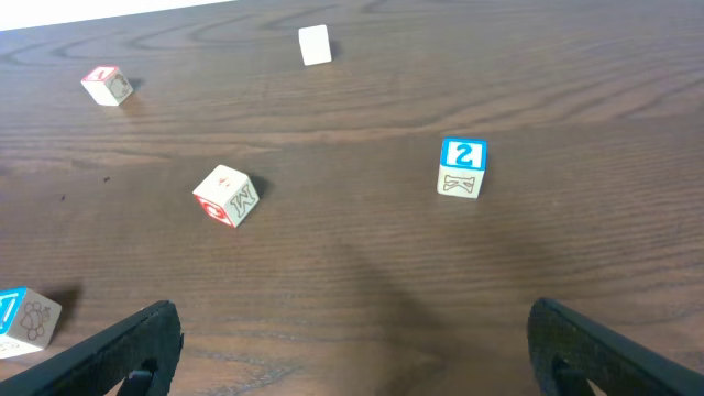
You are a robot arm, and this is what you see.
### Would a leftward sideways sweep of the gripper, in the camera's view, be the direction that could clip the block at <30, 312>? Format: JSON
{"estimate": "yes"}

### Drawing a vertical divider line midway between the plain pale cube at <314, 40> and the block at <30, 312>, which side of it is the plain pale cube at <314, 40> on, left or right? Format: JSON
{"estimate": "right"}

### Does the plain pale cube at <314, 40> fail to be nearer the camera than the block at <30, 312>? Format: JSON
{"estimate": "yes"}

